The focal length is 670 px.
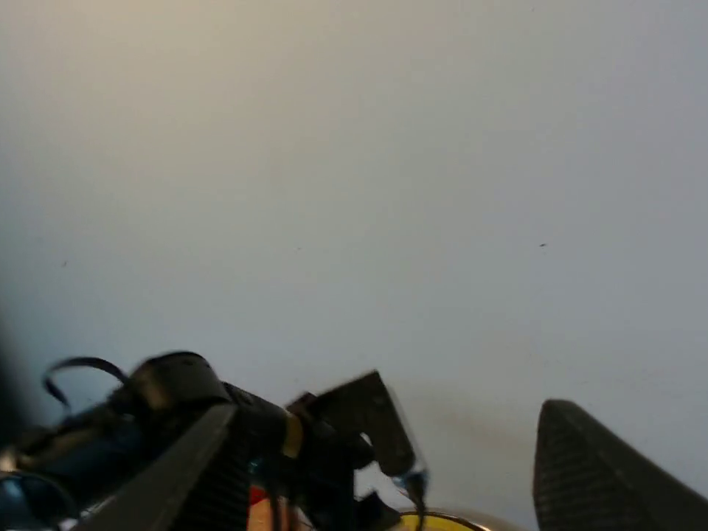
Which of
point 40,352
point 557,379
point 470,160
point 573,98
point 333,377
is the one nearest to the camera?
point 573,98

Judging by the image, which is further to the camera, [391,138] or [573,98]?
[391,138]

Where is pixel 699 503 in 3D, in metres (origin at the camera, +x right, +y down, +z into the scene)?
(0.042, 0.029, 0.081)

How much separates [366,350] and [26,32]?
1.739 ft

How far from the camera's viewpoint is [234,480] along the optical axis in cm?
11.0

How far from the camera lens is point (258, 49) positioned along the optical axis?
625 millimetres

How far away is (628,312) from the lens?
0.558m

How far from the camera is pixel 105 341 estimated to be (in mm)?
1017

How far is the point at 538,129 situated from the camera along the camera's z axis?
1.720 feet

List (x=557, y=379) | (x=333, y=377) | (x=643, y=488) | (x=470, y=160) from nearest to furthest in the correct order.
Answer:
(x=643, y=488) < (x=470, y=160) < (x=557, y=379) < (x=333, y=377)

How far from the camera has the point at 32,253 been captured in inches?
39.46

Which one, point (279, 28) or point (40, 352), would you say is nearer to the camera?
point (279, 28)

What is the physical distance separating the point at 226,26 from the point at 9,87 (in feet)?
1.214

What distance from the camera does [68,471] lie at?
38.9 cm

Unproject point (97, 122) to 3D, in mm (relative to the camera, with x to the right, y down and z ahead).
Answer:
(-297, -166, 788)

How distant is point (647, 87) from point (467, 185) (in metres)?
0.162

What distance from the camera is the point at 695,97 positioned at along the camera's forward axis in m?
0.459

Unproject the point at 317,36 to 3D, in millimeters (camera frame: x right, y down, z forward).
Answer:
(-32, -199, 588)

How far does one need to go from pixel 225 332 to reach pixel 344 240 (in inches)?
10.18

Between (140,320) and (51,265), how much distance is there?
0.172m

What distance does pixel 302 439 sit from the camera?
0.467m

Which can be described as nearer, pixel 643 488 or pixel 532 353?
pixel 643 488

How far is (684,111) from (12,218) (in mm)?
892
